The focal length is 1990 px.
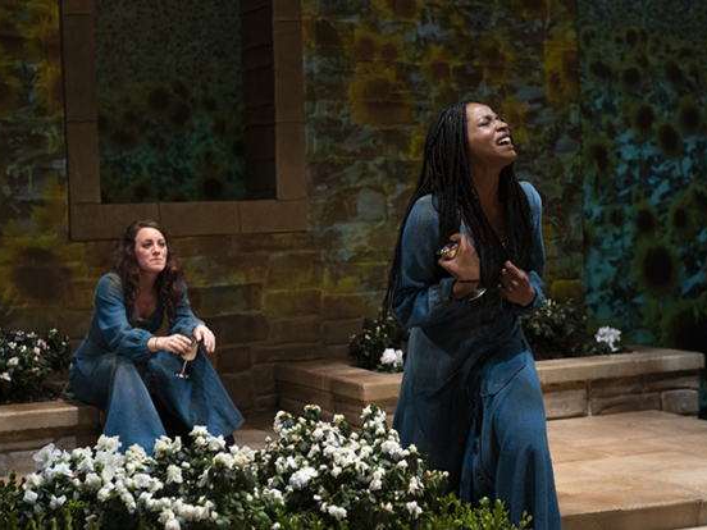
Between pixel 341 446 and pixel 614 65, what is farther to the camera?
pixel 614 65

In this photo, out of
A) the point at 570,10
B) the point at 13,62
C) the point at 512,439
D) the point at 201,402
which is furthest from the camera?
the point at 570,10

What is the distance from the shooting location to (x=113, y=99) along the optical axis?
14962mm

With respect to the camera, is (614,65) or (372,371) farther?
(614,65)

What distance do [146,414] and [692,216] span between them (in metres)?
7.95

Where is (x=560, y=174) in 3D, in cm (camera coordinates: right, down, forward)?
(170, -74, 1631)

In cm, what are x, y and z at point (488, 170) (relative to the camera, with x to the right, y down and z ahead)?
(45, -31, 661)

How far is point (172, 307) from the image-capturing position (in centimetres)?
1093

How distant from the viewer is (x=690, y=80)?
1694cm

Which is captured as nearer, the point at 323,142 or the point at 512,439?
the point at 512,439

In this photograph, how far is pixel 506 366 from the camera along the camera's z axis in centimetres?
641

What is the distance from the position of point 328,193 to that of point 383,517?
925 cm

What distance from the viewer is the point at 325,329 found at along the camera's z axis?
1497 cm

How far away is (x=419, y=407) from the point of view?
6630 mm

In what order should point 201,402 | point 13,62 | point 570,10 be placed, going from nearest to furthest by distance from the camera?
1. point 201,402
2. point 13,62
3. point 570,10

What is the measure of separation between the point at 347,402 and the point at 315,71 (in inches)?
121

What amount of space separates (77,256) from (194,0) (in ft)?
8.92

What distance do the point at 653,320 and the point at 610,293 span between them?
19.3 inches

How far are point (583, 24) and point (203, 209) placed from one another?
13.8 feet

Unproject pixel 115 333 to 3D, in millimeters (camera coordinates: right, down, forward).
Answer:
(-1248, 360, 10424)

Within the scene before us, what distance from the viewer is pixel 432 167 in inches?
263

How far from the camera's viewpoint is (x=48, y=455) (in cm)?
573

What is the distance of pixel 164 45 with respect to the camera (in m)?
15.2
